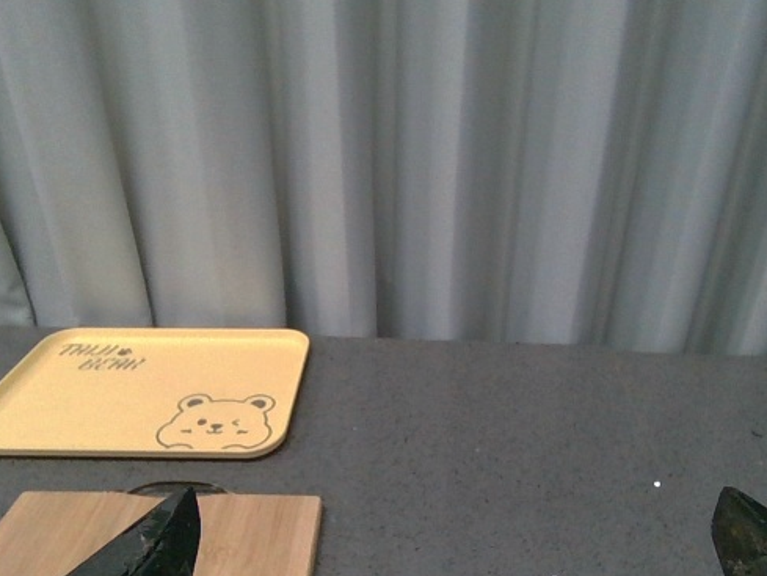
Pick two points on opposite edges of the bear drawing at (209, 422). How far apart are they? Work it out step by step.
True size: about 9.3 cm
Edge pixels: (170, 422), (267, 422)
Size in pixels = 267 - 170 = 97 px
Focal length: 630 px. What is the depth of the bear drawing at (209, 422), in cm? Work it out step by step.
Distance = focal length * true size / size in pixels = 630 * 9.3 / 97 = 60.4 cm
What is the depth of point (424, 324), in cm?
74.9
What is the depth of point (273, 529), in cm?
45.2
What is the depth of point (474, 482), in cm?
52.3
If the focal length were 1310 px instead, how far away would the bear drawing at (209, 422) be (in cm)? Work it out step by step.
Distance = focal length * true size / size in pixels = 1310 * 9.3 / 97 = 125.6 cm
